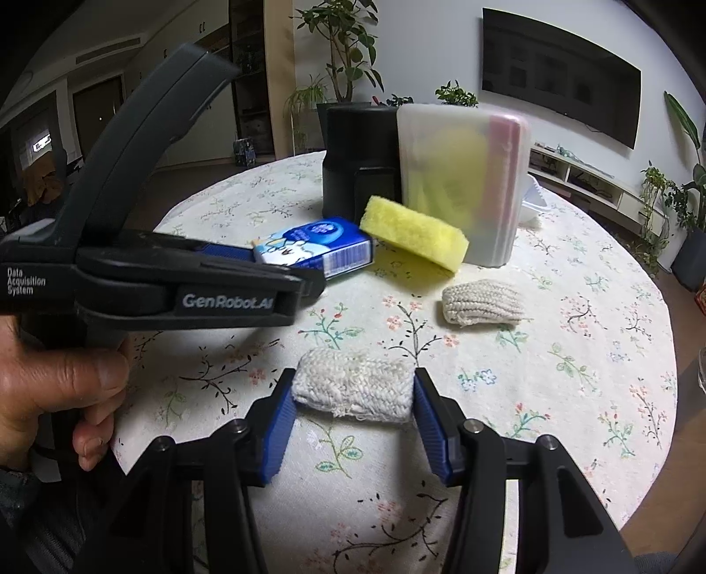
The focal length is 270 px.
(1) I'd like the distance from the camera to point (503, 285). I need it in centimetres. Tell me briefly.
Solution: Roughly 14.9cm from the viewpoint.
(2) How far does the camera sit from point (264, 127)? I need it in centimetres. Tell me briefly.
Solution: The depth is 206.0cm.
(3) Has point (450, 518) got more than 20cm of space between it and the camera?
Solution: No.
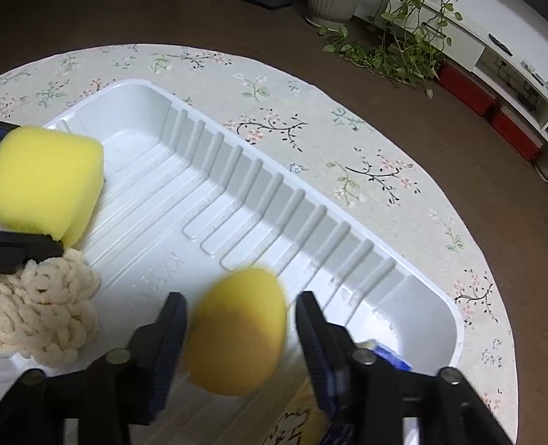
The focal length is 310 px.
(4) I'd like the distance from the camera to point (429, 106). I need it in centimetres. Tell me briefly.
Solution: Roughly 121.6cm from the viewpoint.
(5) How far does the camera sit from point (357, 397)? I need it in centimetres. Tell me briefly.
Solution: The depth is 6.8cm.
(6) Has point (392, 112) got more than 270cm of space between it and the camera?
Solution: No.
